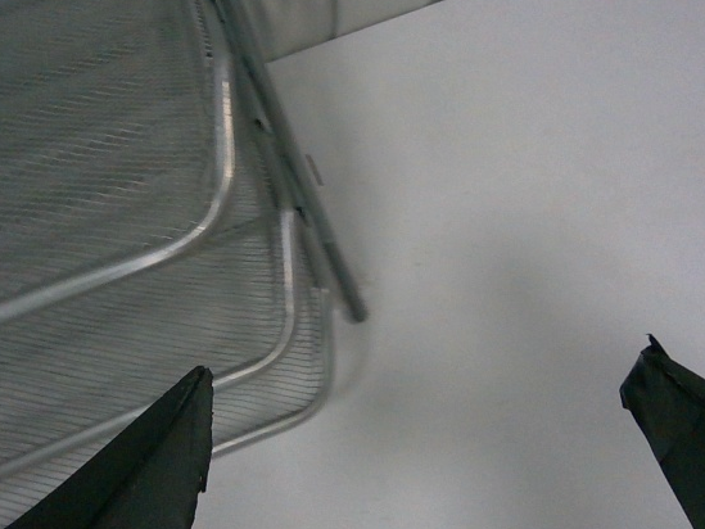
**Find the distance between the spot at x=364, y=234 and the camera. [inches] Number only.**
14.0

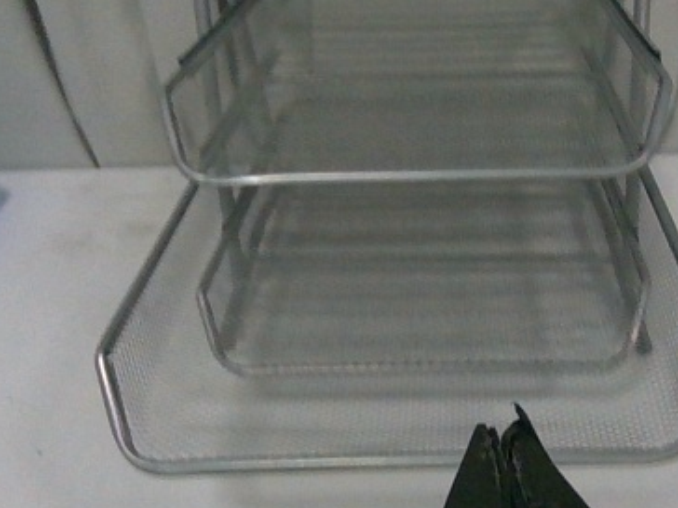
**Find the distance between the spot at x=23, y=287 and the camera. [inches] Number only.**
24.2

